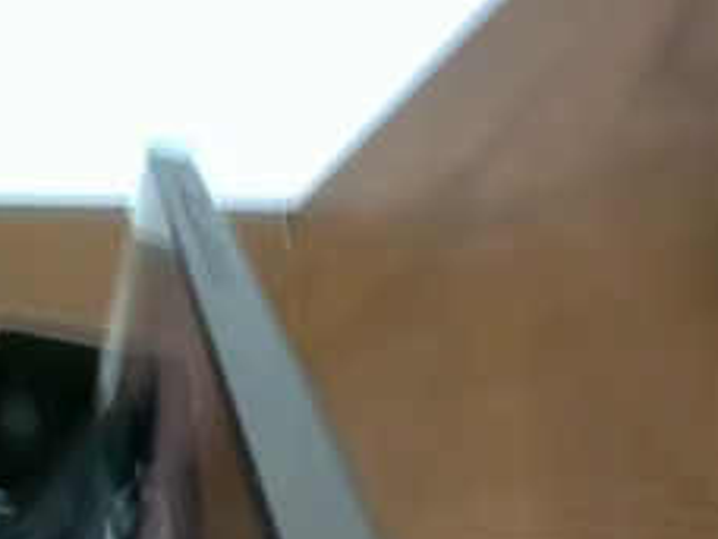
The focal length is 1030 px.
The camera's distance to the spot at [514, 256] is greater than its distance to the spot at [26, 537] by 41 cm.
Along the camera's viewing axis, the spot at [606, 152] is 50 cm out.
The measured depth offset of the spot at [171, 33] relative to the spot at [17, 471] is 40 cm.
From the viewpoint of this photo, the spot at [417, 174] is 69 cm away.
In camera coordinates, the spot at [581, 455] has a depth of 51 cm.
